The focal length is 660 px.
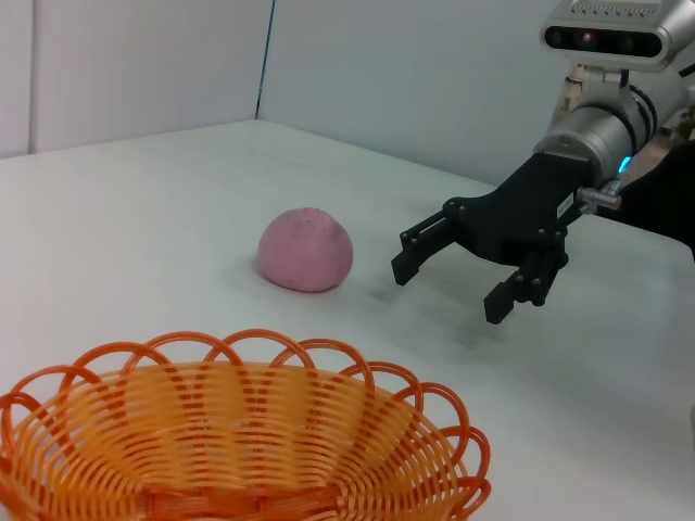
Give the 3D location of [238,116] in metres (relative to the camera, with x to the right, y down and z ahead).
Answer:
(-0.130, -0.188, 0.848)

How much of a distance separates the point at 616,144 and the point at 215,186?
0.333 meters

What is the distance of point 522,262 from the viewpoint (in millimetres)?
392

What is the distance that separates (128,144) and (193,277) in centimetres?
29.6

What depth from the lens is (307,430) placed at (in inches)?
10.84

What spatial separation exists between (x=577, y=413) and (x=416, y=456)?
5.38 inches

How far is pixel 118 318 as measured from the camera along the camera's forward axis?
35.4 cm

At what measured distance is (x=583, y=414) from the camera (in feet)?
1.173

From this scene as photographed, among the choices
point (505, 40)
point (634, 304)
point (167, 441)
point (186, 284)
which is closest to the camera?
point (167, 441)

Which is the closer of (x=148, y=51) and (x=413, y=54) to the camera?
(x=148, y=51)

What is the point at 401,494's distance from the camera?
253mm

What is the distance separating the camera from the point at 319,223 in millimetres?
418

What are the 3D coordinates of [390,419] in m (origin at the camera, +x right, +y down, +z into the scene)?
(0.021, 0.064, 0.272)

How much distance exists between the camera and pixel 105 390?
0.260 metres

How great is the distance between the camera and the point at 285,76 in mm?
867

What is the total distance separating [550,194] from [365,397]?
0.191 meters

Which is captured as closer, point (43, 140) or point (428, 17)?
point (43, 140)

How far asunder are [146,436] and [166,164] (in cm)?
40.9

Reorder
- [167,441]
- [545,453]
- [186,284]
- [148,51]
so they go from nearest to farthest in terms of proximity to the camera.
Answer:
[167,441] → [545,453] → [186,284] → [148,51]

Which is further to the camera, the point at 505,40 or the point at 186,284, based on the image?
the point at 505,40

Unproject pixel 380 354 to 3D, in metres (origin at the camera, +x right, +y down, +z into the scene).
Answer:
(0.023, 0.052, 0.374)

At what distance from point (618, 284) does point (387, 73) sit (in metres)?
0.408

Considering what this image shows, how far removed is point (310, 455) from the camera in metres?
0.269
